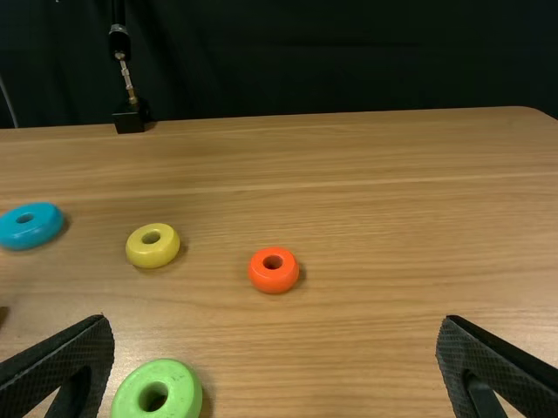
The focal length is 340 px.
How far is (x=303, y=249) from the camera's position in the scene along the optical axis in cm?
32.7

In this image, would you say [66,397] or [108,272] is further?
[108,272]

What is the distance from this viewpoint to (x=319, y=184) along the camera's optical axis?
41.8 centimetres

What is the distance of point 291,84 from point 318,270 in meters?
0.451

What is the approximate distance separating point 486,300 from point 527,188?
0.202 metres

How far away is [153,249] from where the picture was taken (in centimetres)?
30.5

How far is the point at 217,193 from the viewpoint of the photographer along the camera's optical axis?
0.410 m

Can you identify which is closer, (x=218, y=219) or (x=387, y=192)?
(x=218, y=219)

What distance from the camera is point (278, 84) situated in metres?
0.647

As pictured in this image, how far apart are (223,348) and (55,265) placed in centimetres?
19.6

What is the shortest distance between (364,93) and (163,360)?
23.27 inches

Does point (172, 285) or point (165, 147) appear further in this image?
point (165, 147)

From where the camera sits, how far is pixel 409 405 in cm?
21.0

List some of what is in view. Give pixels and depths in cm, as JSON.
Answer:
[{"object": "dark curtain", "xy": [331, 52], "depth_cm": 61.1}]

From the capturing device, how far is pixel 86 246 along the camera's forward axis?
1.126 feet

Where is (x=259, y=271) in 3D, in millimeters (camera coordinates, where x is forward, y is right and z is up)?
(280, -12, -50)

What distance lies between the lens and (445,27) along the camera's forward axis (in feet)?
1.905

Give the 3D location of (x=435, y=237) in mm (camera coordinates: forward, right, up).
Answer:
(333, 160, -27)
